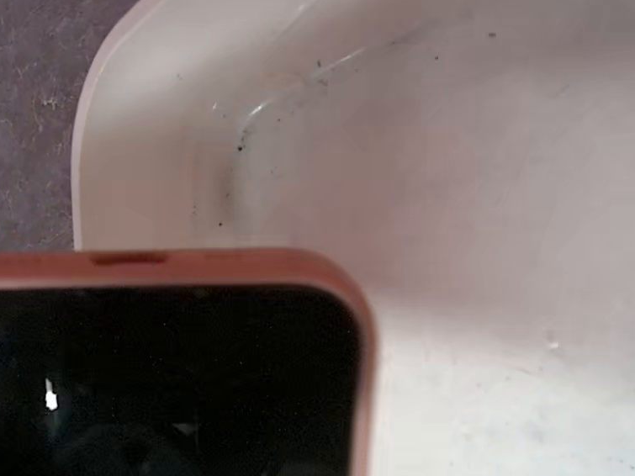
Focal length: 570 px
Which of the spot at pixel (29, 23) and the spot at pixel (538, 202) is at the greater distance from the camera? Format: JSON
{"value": "spot at pixel (29, 23)"}

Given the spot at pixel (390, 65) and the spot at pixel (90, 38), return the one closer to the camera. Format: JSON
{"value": "spot at pixel (390, 65)"}

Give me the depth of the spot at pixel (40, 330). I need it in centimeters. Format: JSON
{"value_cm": 7.3}

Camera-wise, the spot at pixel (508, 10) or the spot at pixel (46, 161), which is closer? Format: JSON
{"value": "spot at pixel (508, 10)"}

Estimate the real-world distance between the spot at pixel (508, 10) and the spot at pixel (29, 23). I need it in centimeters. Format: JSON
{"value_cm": 37.7}

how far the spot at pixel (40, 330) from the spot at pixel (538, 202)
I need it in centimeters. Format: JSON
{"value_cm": 18.7}

